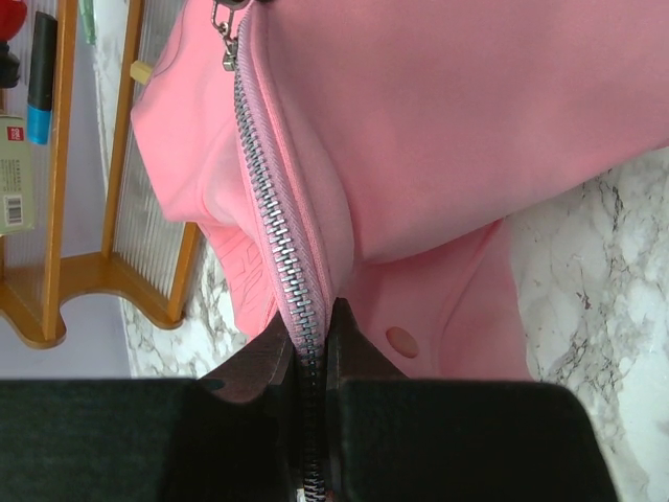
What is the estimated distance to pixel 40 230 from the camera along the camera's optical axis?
1.392ft

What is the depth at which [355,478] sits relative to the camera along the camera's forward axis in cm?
3.0

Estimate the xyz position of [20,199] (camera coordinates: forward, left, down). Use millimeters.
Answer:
(402, 315, -56)

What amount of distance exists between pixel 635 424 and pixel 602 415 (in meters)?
0.020

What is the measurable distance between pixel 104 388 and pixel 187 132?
36.4cm

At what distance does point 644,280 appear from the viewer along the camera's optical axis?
0.278 metres

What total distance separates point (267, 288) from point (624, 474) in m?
0.340

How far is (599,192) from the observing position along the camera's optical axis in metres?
0.283

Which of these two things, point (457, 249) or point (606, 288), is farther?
point (606, 288)

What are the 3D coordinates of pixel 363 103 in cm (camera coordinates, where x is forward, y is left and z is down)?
(14.0, -0.9, -5.2)

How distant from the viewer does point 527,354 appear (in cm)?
33.0

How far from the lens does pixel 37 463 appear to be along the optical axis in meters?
0.030

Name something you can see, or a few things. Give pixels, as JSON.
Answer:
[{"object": "small metal slider", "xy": [229, 64]}]

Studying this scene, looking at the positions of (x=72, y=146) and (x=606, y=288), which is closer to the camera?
(x=606, y=288)

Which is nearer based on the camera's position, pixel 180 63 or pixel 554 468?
pixel 554 468

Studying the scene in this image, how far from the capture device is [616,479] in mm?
312

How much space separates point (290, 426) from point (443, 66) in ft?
0.425

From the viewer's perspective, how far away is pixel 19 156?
0.388 metres
